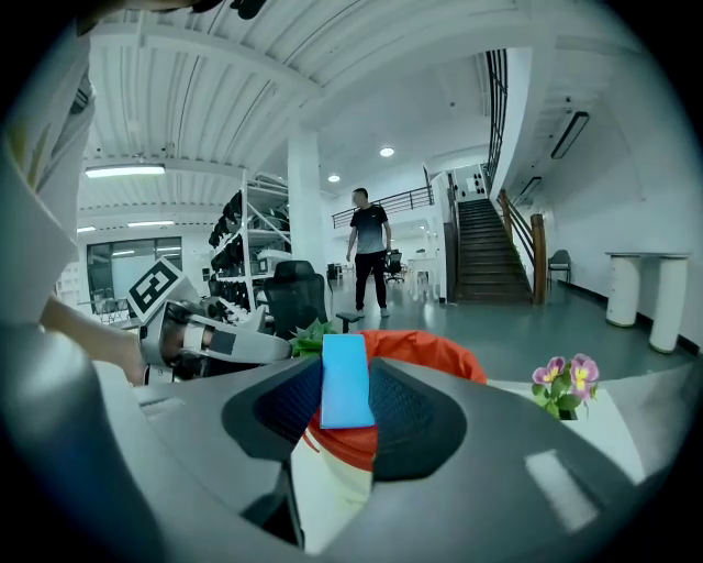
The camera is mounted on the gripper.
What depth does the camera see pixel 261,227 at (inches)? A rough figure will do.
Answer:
About 57 inches.
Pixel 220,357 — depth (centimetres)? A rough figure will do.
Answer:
12 centimetres, roughly.
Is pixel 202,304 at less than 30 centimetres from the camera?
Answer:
Yes.
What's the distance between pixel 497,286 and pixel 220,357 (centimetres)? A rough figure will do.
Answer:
Roughly 308 centimetres in a straight line.
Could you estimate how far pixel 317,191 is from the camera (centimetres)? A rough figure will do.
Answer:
Somewhere near 165 centimetres.
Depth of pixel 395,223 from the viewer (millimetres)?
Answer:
It's about 5275 millimetres away.
